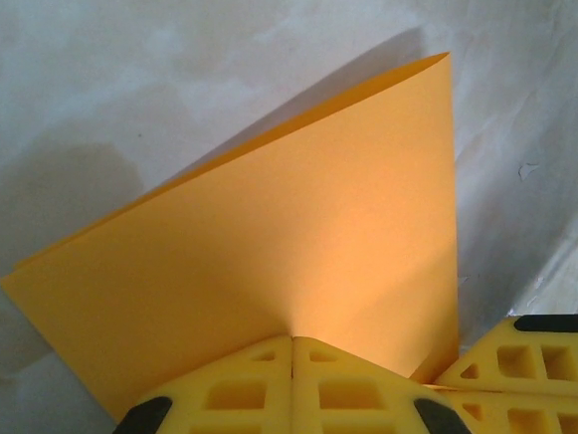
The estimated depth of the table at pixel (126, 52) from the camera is 2.2 inches.
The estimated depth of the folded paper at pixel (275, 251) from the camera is 3.2 inches.
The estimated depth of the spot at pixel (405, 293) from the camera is 4.5 inches.
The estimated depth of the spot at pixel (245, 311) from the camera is 3.2 inches.
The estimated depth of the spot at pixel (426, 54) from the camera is 3.8 inches.
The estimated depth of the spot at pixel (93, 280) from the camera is 2.4 inches.
